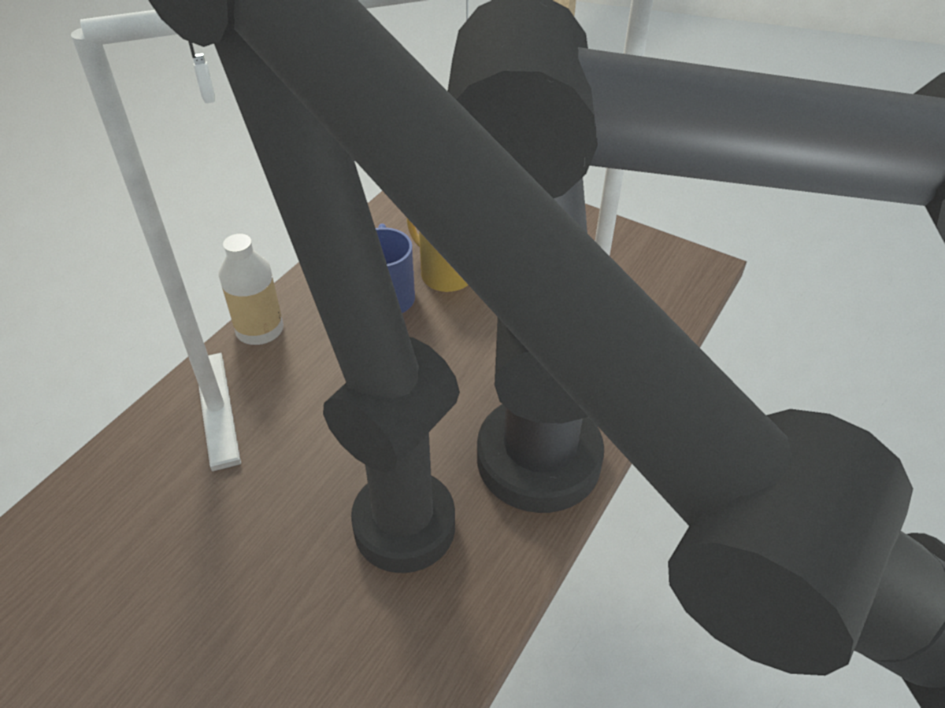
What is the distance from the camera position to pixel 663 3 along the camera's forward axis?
10.373ft

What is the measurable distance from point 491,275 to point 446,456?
515mm

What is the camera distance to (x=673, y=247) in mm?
1103

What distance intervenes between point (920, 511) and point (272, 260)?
1622 mm

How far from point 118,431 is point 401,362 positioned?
43.6 centimetres

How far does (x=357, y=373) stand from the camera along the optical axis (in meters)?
0.604

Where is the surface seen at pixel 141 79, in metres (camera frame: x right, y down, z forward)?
(-1.139, -0.947, 2.792)

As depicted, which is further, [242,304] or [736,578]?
[242,304]

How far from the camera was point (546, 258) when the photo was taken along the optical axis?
0.360 metres

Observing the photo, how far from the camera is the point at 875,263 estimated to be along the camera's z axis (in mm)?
2163

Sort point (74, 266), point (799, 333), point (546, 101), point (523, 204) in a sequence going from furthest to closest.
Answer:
point (74, 266)
point (799, 333)
point (546, 101)
point (523, 204)

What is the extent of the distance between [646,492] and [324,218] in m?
1.285

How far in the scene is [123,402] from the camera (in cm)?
181.6

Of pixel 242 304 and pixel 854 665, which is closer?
pixel 242 304

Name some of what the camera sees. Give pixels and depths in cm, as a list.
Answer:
- plug [204, 79]: 63.3 cm

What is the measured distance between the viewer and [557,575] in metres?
0.771

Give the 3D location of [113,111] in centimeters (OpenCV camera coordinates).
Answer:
(-27.5, -18.6, 62.1)

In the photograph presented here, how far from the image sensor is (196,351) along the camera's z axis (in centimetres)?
81.7
